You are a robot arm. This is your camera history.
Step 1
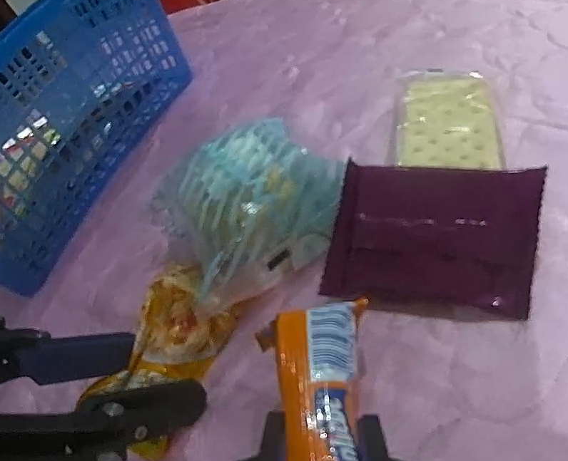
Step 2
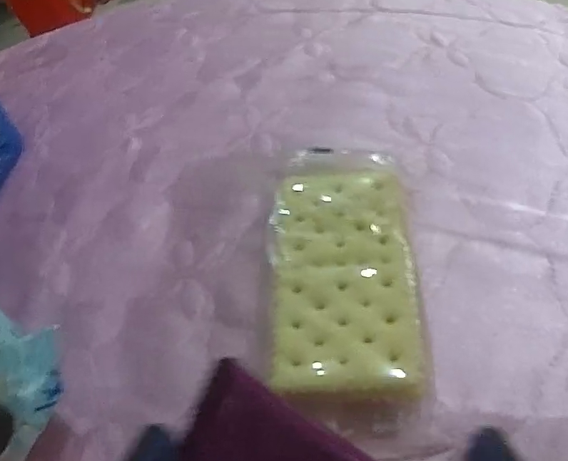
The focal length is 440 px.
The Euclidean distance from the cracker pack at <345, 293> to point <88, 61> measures 268 millimeters.
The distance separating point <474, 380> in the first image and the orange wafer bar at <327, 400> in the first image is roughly 58 millimeters.
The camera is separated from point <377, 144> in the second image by 168 millimeters.
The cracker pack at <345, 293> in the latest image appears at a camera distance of 120 millimeters.
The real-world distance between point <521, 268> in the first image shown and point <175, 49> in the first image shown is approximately 288 millimeters.
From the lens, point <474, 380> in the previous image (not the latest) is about 125 millimeters away.
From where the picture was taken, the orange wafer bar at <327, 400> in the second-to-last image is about 98 millimeters away.
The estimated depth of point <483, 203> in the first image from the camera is 137 millimeters.
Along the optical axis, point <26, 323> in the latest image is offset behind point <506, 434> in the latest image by 61 millimeters.
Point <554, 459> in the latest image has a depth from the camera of 91 millimeters.
